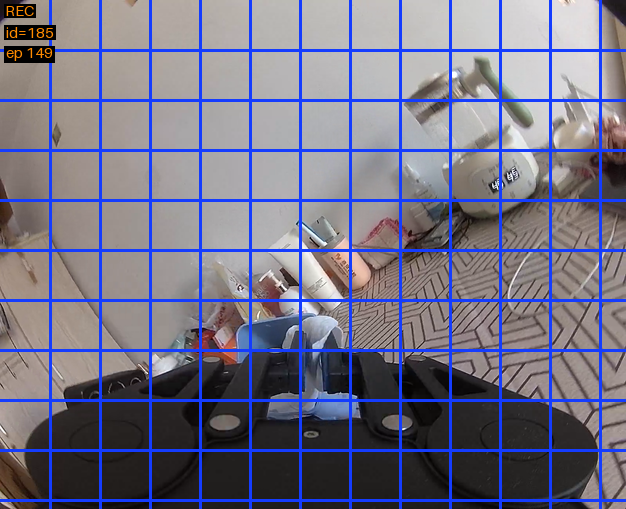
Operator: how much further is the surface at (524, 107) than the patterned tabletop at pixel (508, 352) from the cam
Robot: Around 7.4 centimeters.
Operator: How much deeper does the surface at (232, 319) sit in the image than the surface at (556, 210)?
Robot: Around 42.4 centimeters.
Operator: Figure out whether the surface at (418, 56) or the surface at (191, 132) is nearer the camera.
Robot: The surface at (418, 56).
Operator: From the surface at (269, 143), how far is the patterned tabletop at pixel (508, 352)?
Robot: Around 62.9 centimeters.
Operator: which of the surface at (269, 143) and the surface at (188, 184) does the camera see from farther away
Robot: The surface at (188, 184).
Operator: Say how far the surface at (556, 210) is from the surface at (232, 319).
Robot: Around 69.2 centimeters.
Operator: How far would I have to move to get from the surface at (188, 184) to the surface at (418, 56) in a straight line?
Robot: Around 66.2 centimeters.
